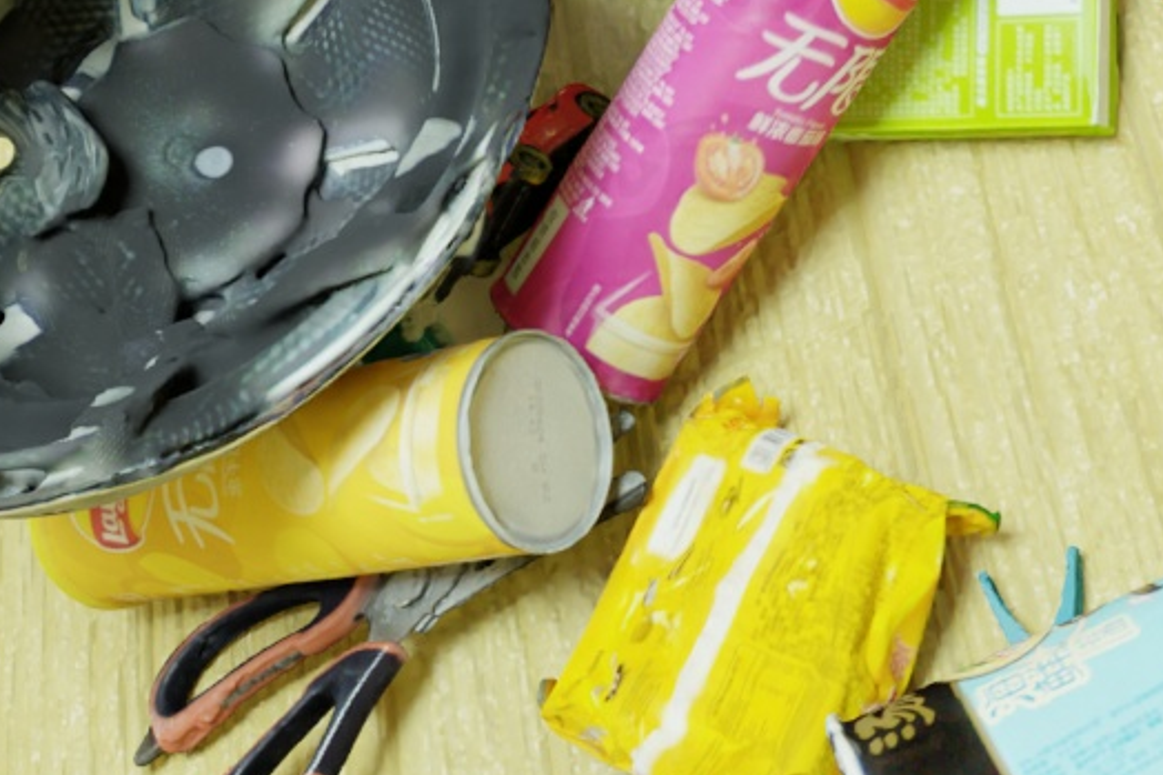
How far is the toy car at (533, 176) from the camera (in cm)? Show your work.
Edge pixels: (586, 84), (474, 266)
True span across the view ≈ 7.5 cm
Span in pixels = √((586 − 474)² + (266 − 84)²) = 214 px
Focal length ≈ 2040 px
Distance = focal length × true span / span in pixels = 2040 × 7.5 / 214 = 71.5 cm
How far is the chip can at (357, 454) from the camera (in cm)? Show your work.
Edge pixels: (29, 524), (615, 450)
True span across the view ≈ 19.8 cm
Span in pixels = √((615 − 29)² + (524 − 450)²) = 591 px
Distance = focal length × true span / span in pixels = 2040 × 19.8 / 591 = 68.3 cm
